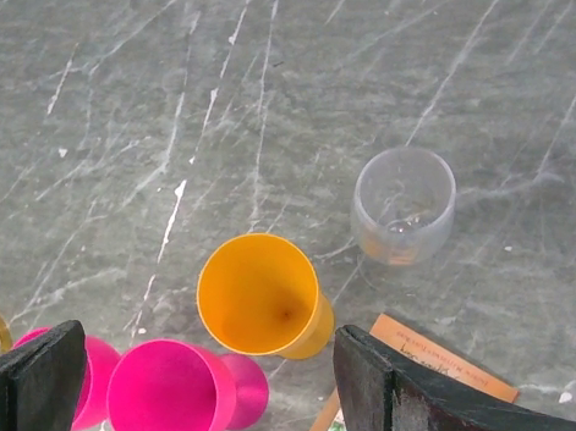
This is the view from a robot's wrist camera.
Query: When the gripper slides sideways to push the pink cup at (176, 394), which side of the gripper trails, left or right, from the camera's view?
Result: right
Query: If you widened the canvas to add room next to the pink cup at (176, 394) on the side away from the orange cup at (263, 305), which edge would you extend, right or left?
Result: left
